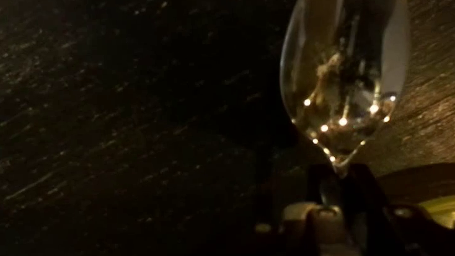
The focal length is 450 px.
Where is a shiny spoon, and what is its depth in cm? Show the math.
Position in the image: (346, 46)
Edge pixels: (284, 42), (407, 67)
Size in the image = sqrt((407 - 284)^2 + (67 - 42)^2) = 126 px
Physical size ≈ 4.2 cm
Depth = focal length * physical size / size in the image = 450 * 4.2 / 126 = 15.0 cm
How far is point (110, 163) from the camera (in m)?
0.209
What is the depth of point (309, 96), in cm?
15.6
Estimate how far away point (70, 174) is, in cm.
21.0
